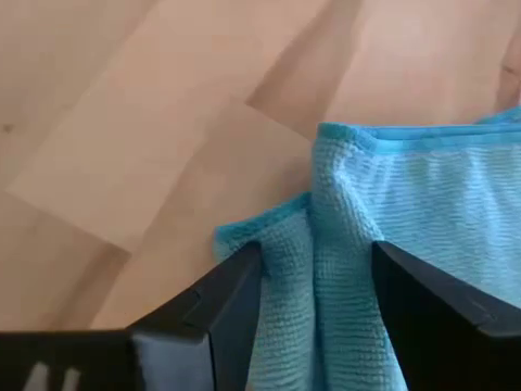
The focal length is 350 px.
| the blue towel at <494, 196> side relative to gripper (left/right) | Right. |
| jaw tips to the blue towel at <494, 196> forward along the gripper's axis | 4 centimeters. |
